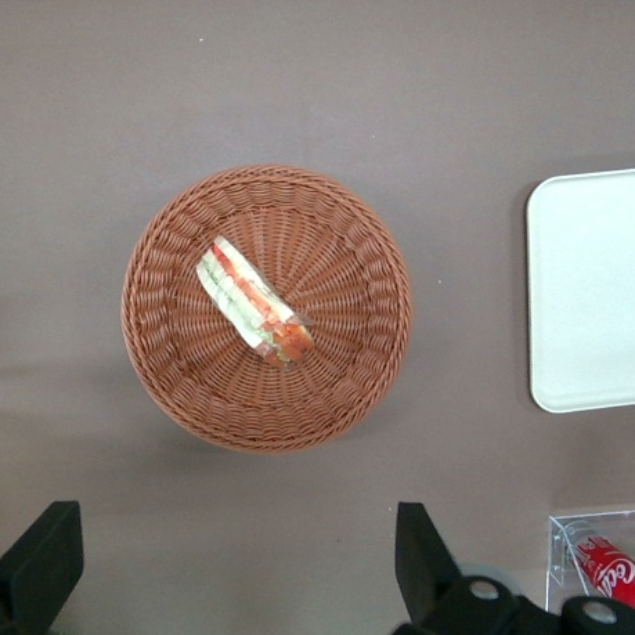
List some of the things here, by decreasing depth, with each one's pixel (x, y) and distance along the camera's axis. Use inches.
- brown wicker basket: [323, 249]; 22.5 in
- wrapped sandwich: [264, 323]; 18.5 in

